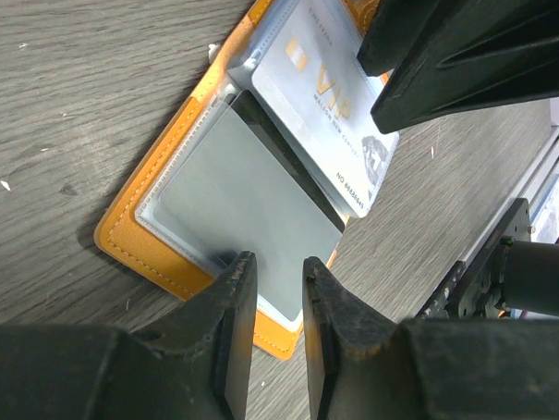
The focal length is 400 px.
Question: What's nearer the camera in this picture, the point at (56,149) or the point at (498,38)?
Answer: the point at (56,149)

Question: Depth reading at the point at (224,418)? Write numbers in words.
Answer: seven centimetres

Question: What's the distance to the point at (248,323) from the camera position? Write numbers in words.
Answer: eleven centimetres

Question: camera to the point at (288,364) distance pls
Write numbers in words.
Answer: eighteen centimetres

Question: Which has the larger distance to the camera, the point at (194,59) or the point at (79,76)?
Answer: the point at (194,59)

